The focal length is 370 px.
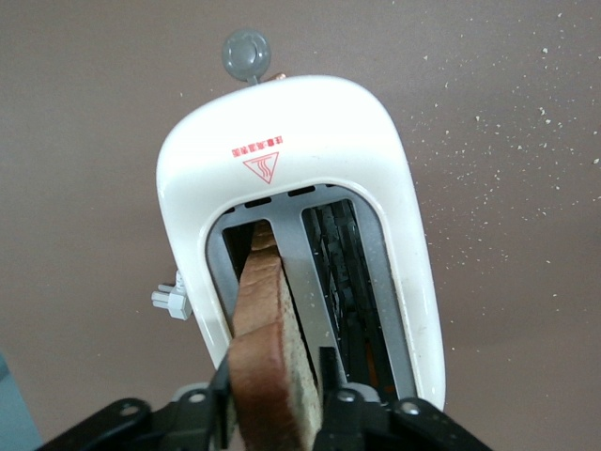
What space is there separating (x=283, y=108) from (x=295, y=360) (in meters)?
0.11

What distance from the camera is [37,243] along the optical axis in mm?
363

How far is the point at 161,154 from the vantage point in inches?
6.83

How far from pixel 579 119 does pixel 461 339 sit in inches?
8.87

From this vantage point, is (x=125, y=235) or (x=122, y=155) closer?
(x=122, y=155)

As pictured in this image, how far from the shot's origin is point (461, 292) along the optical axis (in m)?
0.35

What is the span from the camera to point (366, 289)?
190 millimetres

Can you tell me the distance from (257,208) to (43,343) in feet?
1.20

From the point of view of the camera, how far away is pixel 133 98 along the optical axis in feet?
1.05

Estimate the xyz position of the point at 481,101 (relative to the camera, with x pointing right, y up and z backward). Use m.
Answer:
(0.150, 0.108, -0.305)

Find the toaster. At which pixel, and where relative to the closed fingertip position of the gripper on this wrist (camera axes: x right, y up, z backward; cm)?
(290, 150), offset (0.4, 9.8, 0.0)

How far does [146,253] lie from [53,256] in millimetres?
99

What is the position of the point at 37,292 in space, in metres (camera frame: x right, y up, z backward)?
(-0.279, -0.066, -0.378)

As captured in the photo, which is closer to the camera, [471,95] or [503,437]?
[471,95]

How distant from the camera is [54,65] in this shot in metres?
0.32

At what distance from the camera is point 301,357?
0.17 metres

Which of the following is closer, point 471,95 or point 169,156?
point 169,156

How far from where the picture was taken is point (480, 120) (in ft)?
1.01
